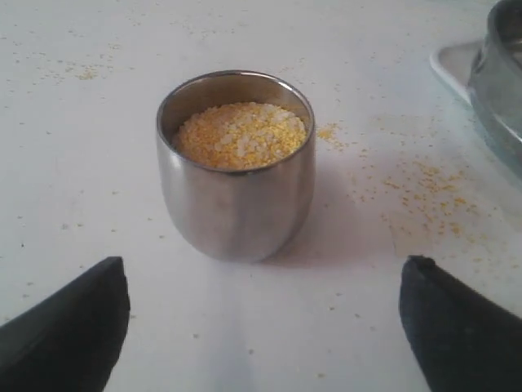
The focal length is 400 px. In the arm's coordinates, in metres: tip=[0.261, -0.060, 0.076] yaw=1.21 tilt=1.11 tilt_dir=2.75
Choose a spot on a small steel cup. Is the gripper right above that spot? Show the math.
Small steel cup: pixel (236, 216)
Where the gripper would land: (253, 367)
Offset right in the image ≈ -0.010 m
Offset up in the image ≈ 0.040 m
Image right, in the arm's axes = (cos(yaw), sin(yaw)) = (cos(1.21), sin(1.21)) = (0.353, 0.936)
Image up, in the arm's axes = (-sin(yaw), cos(yaw)) = (-0.936, 0.353)
Move = offset right × image right + offset up × image up = -0.010 × (0.353, 0.936) + 0.040 × (-0.936, 0.353) = (-0.041, 0.005) m
Goal = tip + move = (0.261, -0.060) + (-0.041, 0.005) = (0.220, -0.055) m
Length of the move = √((-0.041)² + 0.005²) = 0.041 m
Lined up (within 0.02 m)? 0.041 ≥ 0.02, so no
